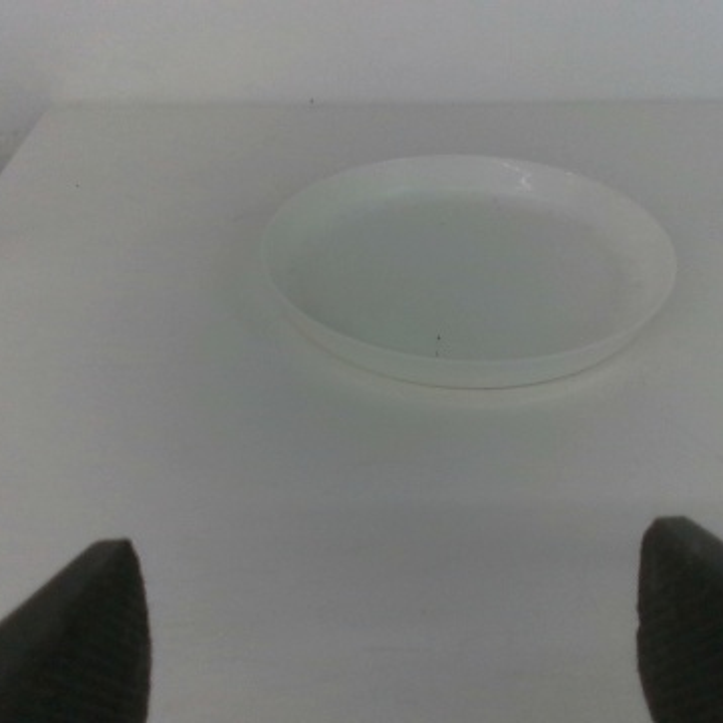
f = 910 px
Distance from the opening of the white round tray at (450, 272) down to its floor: 1.5 cm
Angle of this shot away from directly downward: 54°
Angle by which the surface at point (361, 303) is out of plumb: 89°
